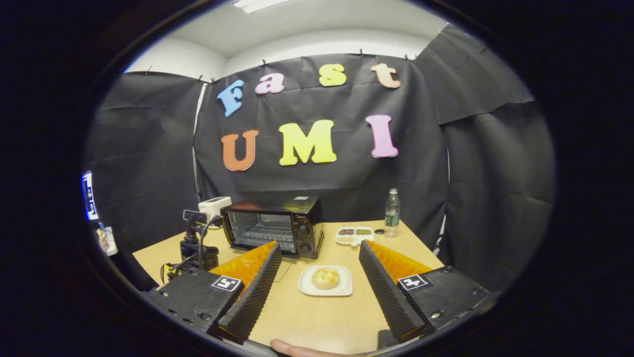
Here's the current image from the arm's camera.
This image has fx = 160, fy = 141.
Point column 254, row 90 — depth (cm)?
92.3 cm.
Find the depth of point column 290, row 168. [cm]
96.1 cm.
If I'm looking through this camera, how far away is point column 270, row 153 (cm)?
96.0 cm.
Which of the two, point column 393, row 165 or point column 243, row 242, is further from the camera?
Point column 393, row 165.
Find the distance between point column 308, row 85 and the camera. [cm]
90.2 cm.
